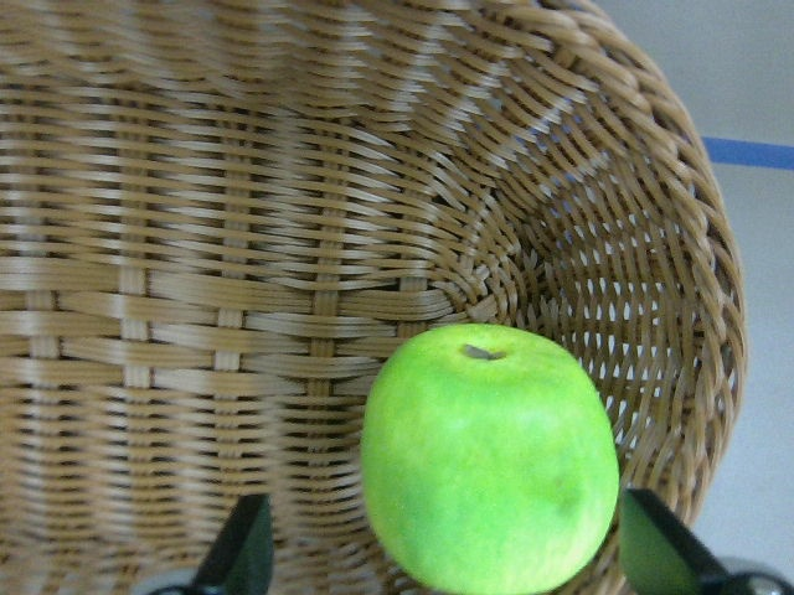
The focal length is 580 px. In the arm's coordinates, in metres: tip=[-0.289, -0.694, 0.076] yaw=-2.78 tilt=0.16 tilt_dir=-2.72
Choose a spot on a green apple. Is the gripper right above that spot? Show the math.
Green apple: at (489, 459)
Going straight down, the gripper lands at: (441, 503)
Error right in the picture ~ 0.013 m
Error up in the picture ~ 0.012 m
Picture right, in the arm's axes = (cos(yaw), sin(yaw)) = (cos(-2.78), sin(-2.78)) = (-0.935, -0.354)
Picture up, in the arm's axes = (-sin(yaw), cos(yaw)) = (0.354, -0.935)
Move = error right * picture right + error up * picture up = 0.013 * (-0.935, -0.354) + 0.012 * (0.354, -0.935) = (-0.008, -0.016) m
Goal = tip + move = (-0.289, -0.694) + (-0.008, -0.016) = (-0.297, -0.710) m
Length of the move = sqrt((-0.008)**2 + (-0.016)**2) = 0.018 m
Lined up (within 0.02 m)? 0.018 < 0.02, so yes
